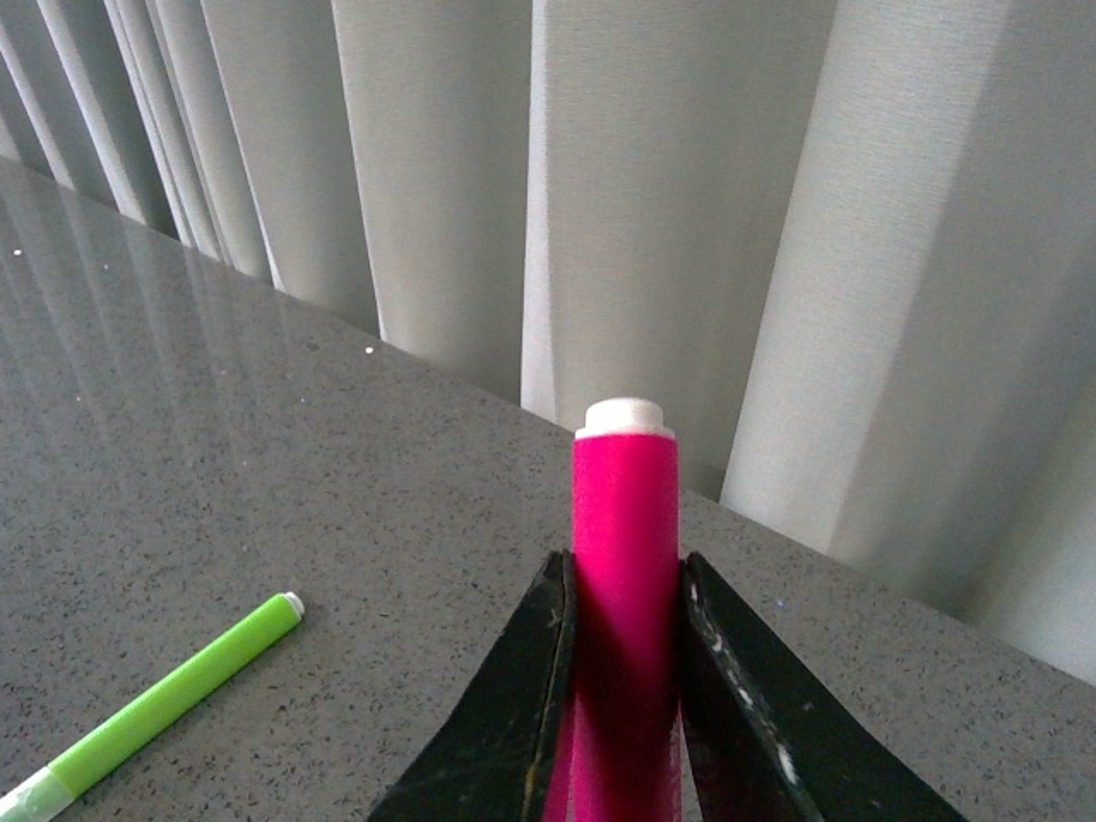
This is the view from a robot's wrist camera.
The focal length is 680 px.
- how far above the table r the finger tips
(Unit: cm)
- 18.4 cm.
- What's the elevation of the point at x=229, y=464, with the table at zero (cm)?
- 0.0 cm.
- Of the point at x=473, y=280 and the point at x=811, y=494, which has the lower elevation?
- The point at x=811, y=494.
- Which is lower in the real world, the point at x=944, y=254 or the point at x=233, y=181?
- The point at x=233, y=181.
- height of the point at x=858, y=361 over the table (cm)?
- 11.5 cm.
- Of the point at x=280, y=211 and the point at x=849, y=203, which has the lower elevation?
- The point at x=280, y=211.
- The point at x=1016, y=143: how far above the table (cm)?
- 20.6 cm.
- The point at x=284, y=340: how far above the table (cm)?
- 0.0 cm.
